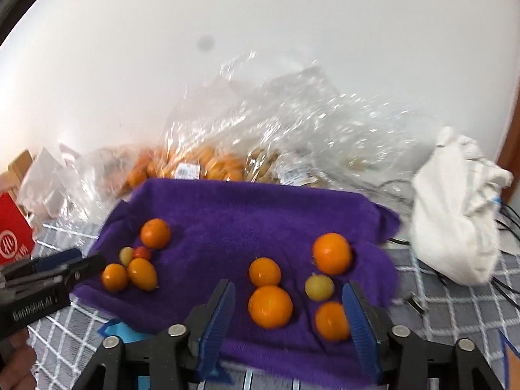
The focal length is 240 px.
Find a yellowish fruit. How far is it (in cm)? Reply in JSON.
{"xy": [319, 286], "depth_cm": 21.4}
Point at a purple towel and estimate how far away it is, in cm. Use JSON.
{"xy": [223, 226], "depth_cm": 29.9}
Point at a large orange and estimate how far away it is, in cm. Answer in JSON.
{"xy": [270, 305], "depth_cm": 19.4}
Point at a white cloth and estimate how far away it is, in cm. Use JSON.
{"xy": [454, 238], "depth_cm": 20.4}
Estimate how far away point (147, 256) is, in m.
0.25
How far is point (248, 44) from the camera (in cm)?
29.9
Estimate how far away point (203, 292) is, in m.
0.23
